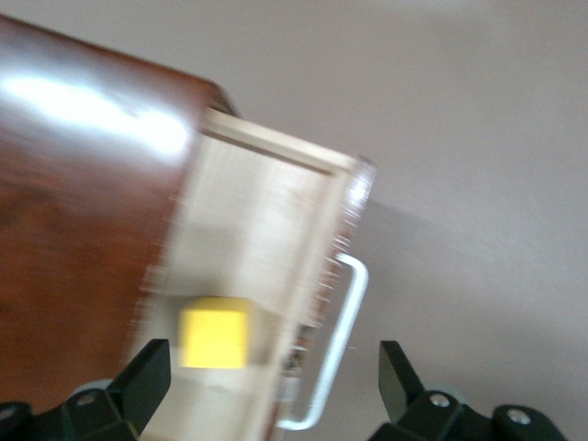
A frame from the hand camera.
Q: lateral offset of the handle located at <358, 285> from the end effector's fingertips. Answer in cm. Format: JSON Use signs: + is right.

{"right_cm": 9}

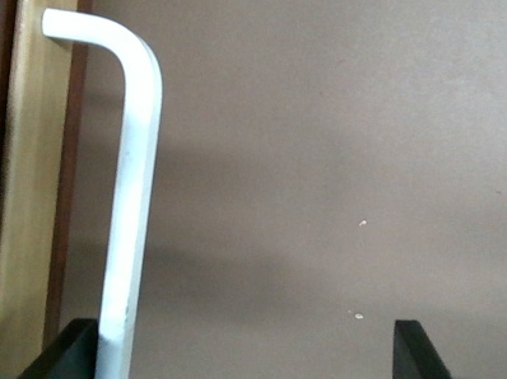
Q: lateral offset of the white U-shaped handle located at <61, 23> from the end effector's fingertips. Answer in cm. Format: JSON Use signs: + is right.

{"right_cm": -5}

